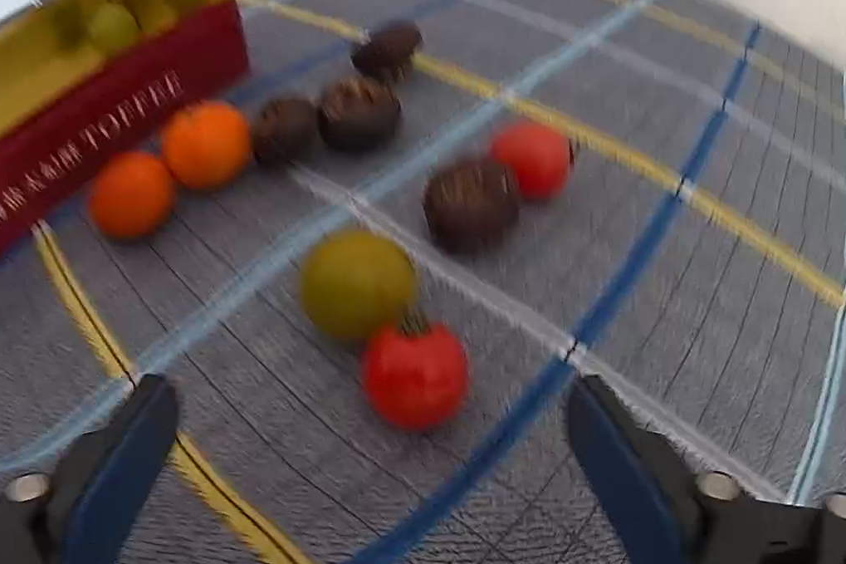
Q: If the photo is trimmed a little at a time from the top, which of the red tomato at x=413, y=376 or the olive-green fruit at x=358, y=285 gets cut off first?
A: the olive-green fruit
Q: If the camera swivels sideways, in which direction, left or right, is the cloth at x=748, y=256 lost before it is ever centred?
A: left
